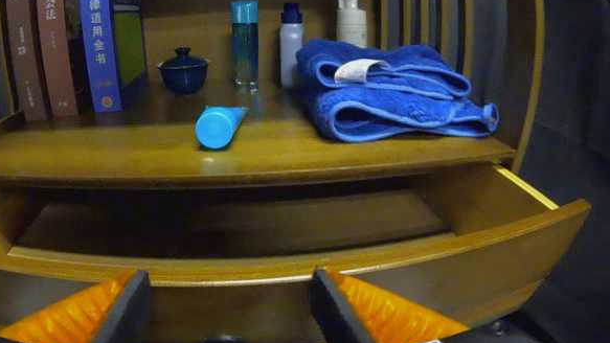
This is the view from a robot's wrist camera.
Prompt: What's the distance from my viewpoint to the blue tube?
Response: about 26.3 cm

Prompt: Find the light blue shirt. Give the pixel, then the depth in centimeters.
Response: not in frame

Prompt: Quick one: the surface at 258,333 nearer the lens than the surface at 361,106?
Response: yes

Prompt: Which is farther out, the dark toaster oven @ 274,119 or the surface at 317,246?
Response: not visible

